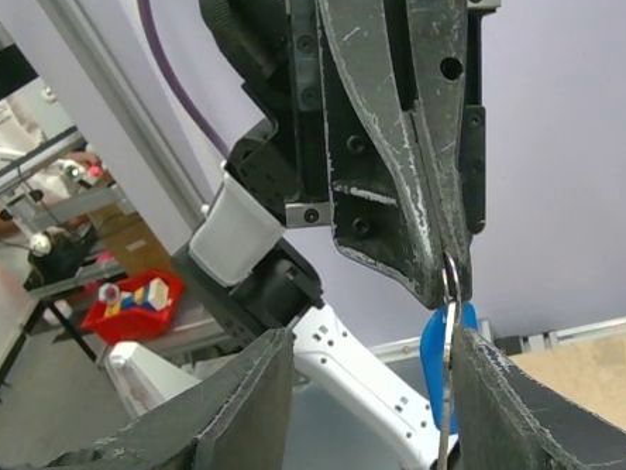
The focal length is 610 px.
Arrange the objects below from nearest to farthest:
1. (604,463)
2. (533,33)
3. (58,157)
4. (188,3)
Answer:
(604,463) → (533,33) → (188,3) → (58,157)

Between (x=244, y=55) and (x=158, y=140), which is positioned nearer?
(x=244, y=55)

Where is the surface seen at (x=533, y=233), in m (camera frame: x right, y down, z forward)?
(0.291, -0.002, 0.781)

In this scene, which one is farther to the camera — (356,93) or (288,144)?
(288,144)

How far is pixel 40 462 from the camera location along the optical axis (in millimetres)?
2298

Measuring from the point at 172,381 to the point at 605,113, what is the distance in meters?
0.66

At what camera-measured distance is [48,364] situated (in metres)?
2.78

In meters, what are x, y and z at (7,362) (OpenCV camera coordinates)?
(-1.376, 0.579, 2.887)

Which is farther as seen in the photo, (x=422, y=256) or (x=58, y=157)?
(x=58, y=157)

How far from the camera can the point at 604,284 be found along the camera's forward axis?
0.81 meters

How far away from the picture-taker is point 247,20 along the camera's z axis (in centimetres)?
29.5

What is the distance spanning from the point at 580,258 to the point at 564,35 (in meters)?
0.30

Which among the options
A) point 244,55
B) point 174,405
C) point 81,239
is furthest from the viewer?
point 81,239

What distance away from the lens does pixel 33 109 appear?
1697mm

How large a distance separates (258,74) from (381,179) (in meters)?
0.13

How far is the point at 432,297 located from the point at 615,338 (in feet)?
2.37

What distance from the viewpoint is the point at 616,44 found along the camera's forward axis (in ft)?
2.07

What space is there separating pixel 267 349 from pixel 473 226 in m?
0.13

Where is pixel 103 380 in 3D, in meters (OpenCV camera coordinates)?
(-0.828, 0.582, 2.506)

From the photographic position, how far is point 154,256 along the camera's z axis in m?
1.27

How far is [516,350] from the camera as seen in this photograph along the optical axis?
0.85m

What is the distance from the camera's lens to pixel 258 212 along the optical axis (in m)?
0.45
